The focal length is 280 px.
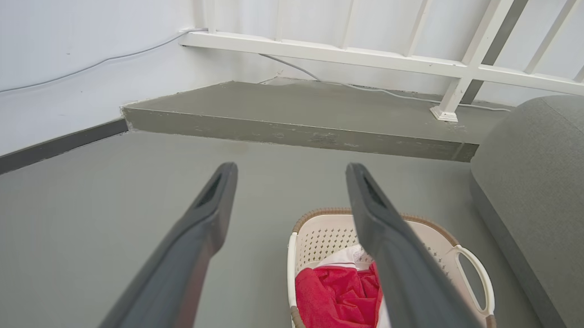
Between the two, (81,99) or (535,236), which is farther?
(81,99)

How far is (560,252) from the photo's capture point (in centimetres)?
42.6

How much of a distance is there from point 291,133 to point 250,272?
40.9cm

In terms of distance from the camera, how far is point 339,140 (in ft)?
2.663

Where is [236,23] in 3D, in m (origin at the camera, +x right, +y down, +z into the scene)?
(-0.174, -0.440, 0.833)

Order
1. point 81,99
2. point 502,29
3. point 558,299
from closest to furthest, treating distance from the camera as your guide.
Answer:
1. point 558,299
2. point 81,99
3. point 502,29

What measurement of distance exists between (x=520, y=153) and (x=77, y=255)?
86.8 cm

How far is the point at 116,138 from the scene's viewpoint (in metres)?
0.750

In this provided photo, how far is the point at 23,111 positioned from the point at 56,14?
0.778ft

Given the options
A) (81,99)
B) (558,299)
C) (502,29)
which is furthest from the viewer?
(502,29)

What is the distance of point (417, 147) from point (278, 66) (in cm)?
56.6

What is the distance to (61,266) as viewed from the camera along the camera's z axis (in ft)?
1.559

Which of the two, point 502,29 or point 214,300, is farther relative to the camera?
point 502,29

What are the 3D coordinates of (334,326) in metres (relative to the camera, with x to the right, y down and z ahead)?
(0.062, 0.234, 0.400)

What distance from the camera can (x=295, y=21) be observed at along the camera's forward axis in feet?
3.014

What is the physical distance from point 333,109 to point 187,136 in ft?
1.499

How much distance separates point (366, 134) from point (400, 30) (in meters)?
0.434

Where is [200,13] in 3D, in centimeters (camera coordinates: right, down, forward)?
(-25.2, -41.5, 72.6)

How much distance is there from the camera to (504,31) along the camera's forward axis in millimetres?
909

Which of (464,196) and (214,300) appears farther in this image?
(464,196)

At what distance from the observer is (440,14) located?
91.4cm

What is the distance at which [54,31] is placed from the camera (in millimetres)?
538

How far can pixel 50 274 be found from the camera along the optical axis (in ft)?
1.519
